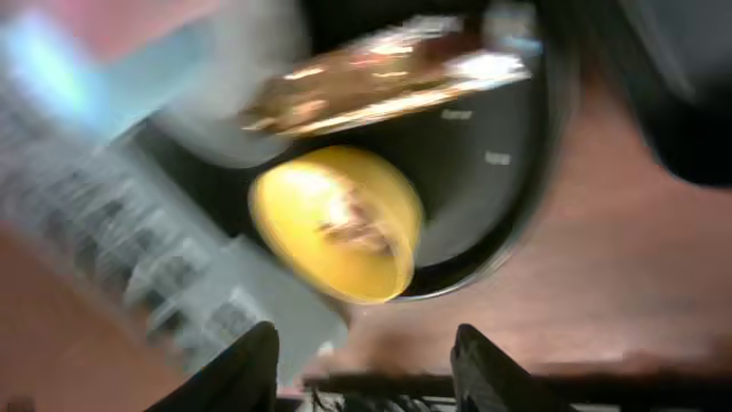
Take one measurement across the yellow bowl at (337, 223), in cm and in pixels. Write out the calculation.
Physical size ~ 11.2 cm
Opposite edges: (287, 162), (408, 284)
Size in the image = sqrt((408 - 287)**2 + (284 - 162)**2) = 172 px
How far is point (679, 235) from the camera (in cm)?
18.1
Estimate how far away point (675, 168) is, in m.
0.161
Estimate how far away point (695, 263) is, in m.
0.186
